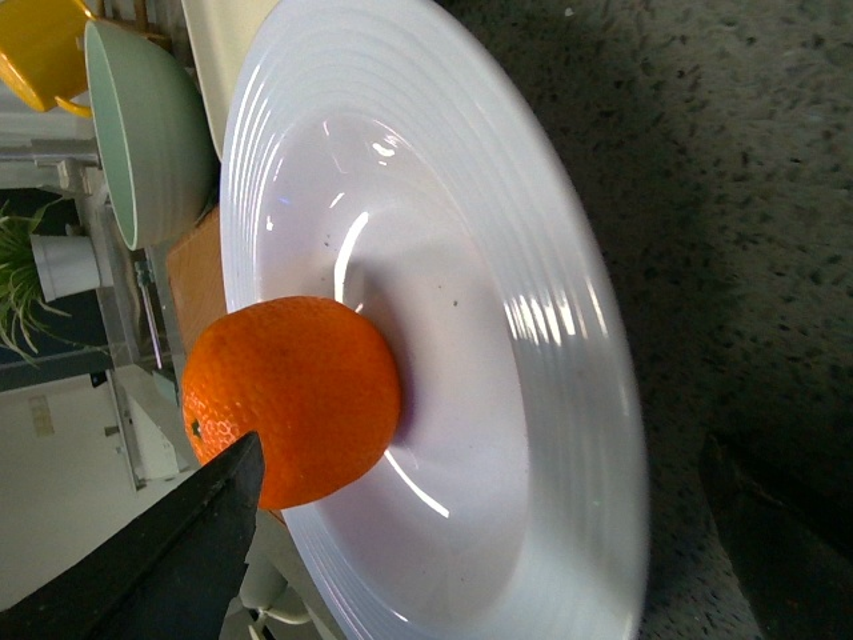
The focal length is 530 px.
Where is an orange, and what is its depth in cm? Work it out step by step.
Position in the image: (297, 372)
Opposite edges: (187, 434), (395, 365)
Span in the image = sqrt((395 - 187)^2 + (434 - 365)^2) = 219 px
Real span ≈ 6.8 cm
Depth = focal length * real span / span in the image = 530 * 6.8 / 219 = 16.5 cm
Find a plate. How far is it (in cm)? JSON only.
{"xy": [395, 183], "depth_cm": 15.7}
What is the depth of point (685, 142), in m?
0.093
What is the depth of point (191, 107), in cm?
30.5
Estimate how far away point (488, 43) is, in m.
0.126
